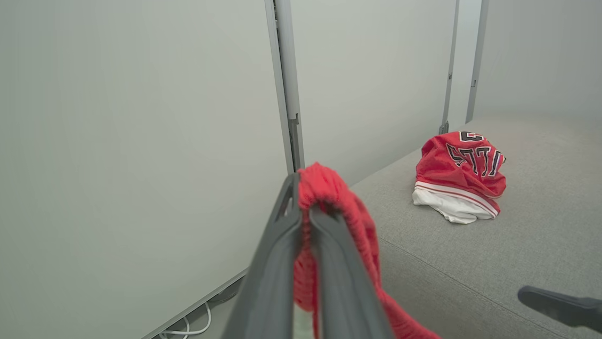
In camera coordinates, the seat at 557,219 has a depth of 43 centimetres.
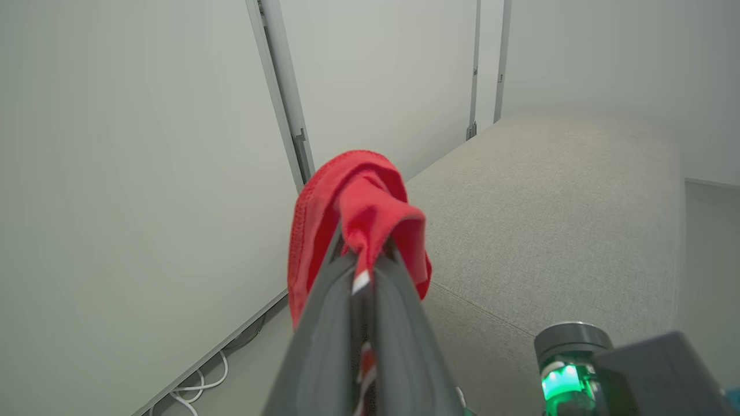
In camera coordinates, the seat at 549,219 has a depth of 49 centimetres.
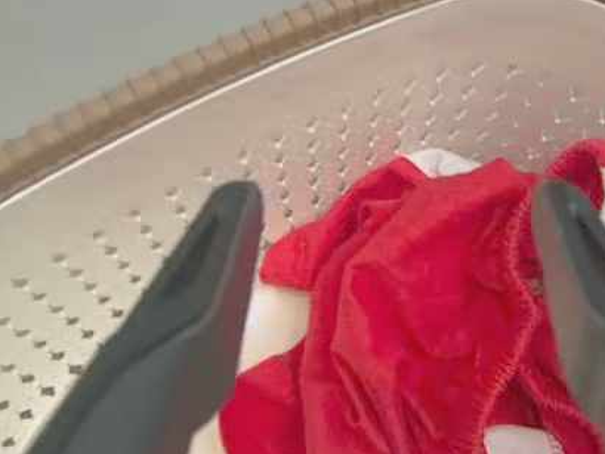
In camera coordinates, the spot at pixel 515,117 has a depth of 27 centimetres.
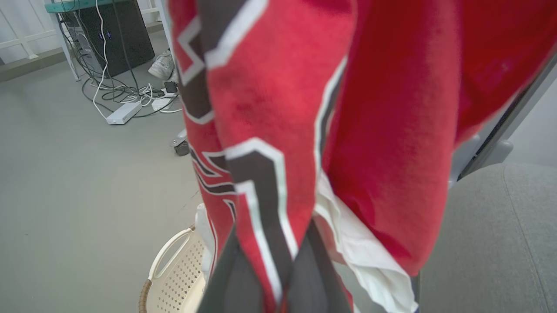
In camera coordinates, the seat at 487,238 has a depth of 27 centimetres.
